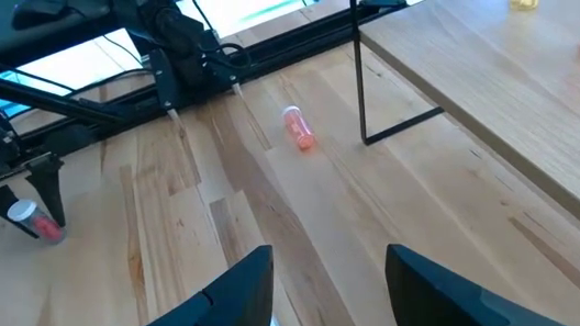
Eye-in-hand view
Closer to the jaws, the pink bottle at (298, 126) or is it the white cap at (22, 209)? closer: the pink bottle
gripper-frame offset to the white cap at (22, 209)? 0.321 m left, 0.093 m down and 0.264 m forward
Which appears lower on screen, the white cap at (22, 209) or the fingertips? the fingertips
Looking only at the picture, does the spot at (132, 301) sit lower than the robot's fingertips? yes
